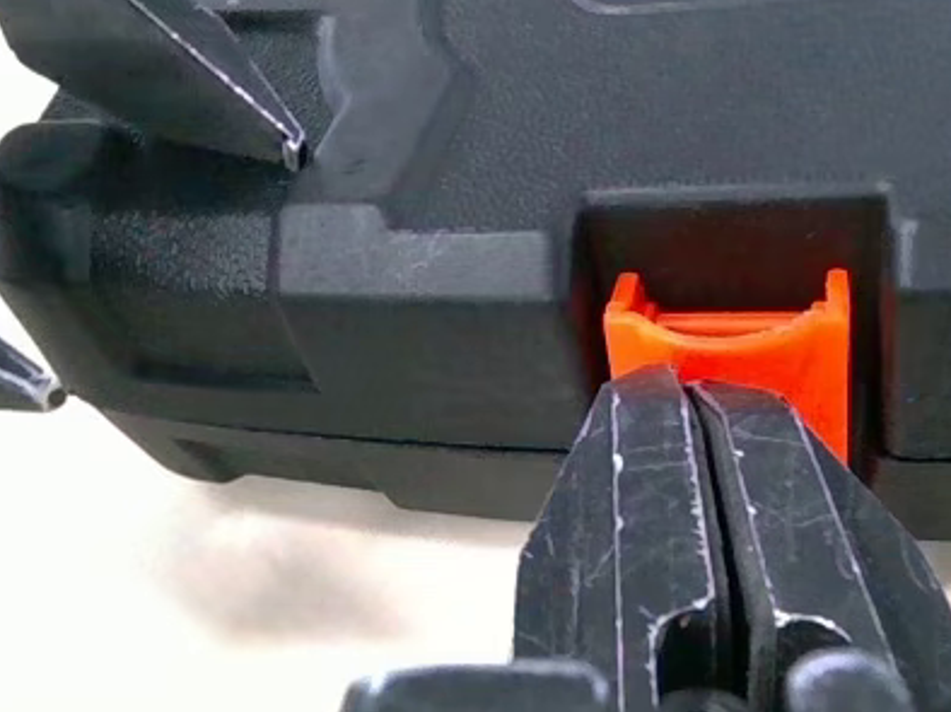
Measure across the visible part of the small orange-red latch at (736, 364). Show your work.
Real size ≈ 2.7 cm
Edge pixels: (609, 364), (850, 364)
Size in pixels = 850 − 609 = 241 px
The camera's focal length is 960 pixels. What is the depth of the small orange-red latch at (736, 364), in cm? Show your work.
Depth = focal length × real size / size in pixels = 960 × 2.7 / 241 = 10.8 cm
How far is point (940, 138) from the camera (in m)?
0.107
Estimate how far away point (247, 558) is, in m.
0.159
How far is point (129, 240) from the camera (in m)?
0.126
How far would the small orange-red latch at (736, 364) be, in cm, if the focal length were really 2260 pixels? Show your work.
Depth = focal length × real size / size in pixels = 2260 × 2.7 / 241 = 25.3 cm
